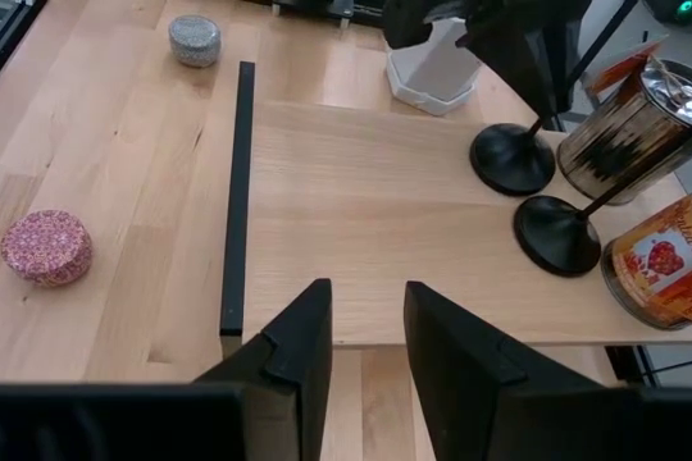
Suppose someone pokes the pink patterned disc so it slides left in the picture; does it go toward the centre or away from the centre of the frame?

away from the centre

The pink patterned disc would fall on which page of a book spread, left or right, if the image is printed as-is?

left

